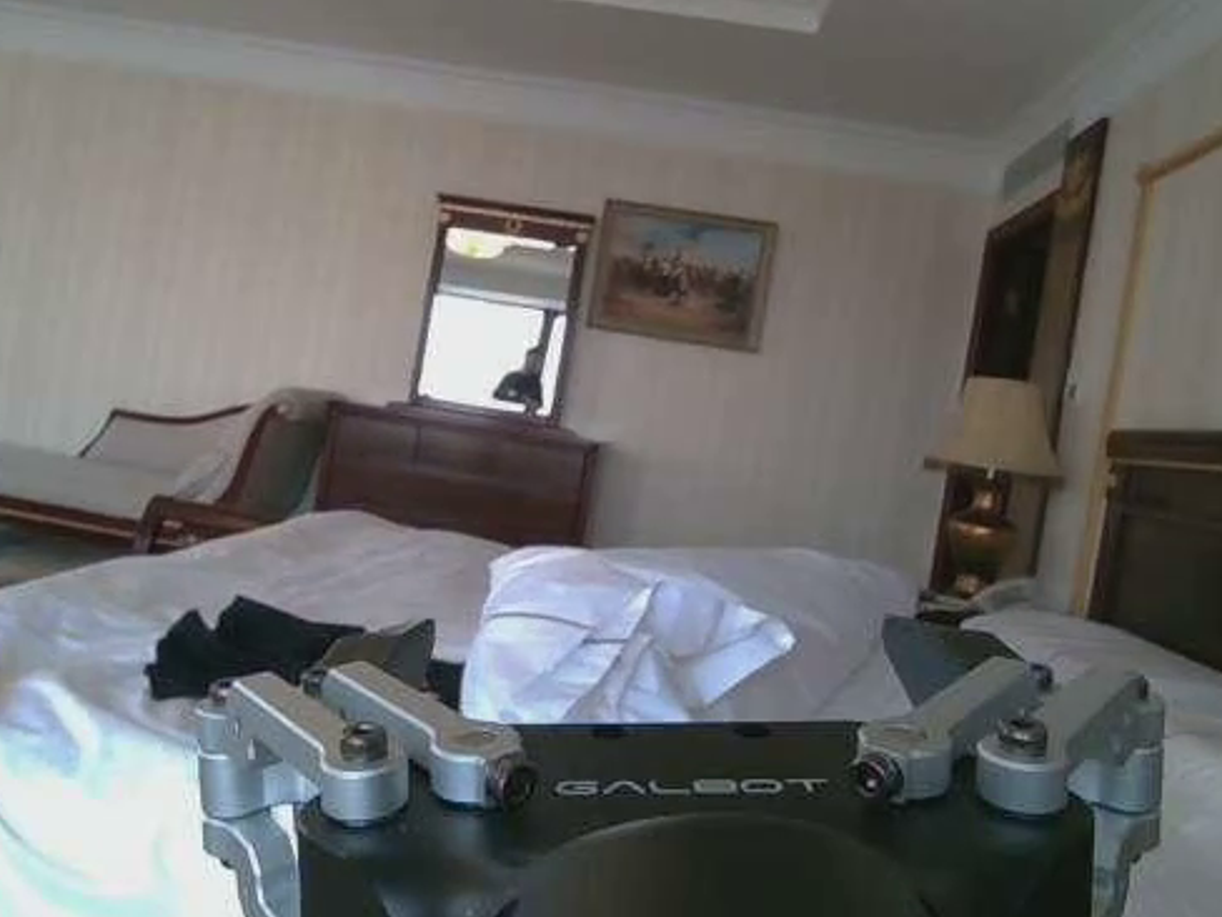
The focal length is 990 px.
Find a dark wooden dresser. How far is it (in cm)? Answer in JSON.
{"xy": [484, 474], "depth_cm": 395.5}
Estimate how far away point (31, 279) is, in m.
4.479
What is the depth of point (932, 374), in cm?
431.6
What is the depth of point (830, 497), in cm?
432.9
